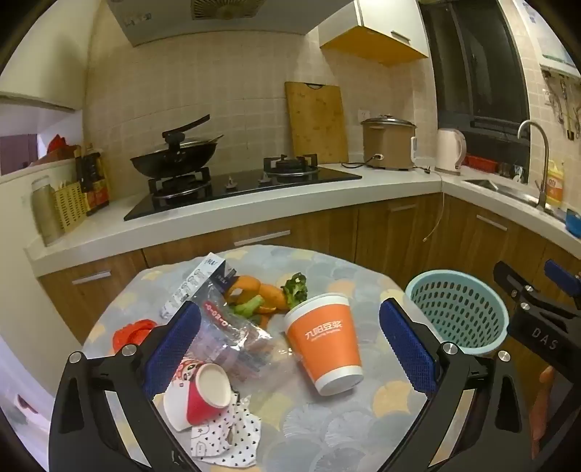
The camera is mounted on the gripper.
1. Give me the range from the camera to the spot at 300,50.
85.1 cm.
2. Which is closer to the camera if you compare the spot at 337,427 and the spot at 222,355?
The spot at 337,427.
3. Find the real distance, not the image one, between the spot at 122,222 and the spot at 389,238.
84.2 cm.
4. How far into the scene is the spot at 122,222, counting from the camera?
45.7 cm.
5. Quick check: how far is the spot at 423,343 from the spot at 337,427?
18.8 cm.
